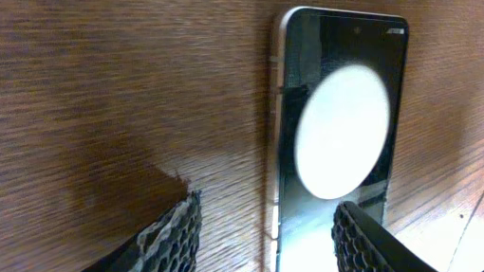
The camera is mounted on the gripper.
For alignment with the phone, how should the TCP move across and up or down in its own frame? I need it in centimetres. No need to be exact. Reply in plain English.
Centering the claw on the phone means moving it 2cm to the right and 4cm up.

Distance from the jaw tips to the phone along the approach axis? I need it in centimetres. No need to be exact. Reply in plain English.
The phone lies ahead of the gripper tips, along the gripper axis, by 4cm.

